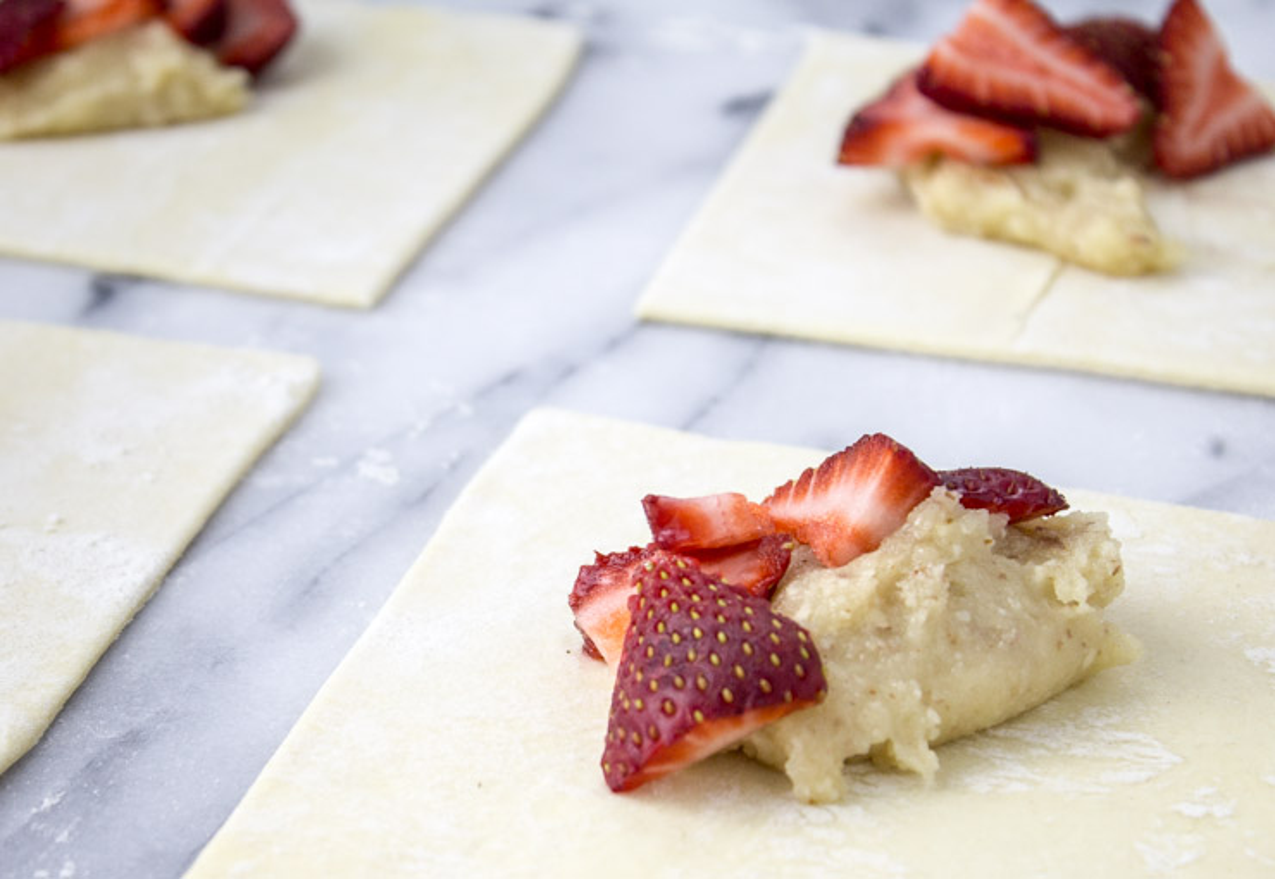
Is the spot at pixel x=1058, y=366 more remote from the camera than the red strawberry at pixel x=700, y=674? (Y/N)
Y

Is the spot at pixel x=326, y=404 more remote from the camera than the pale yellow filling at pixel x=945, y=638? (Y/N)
Y

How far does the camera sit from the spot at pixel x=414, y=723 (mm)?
310mm

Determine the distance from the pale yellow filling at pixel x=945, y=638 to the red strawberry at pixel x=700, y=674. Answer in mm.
35mm

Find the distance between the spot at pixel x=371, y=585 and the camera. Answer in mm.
352mm

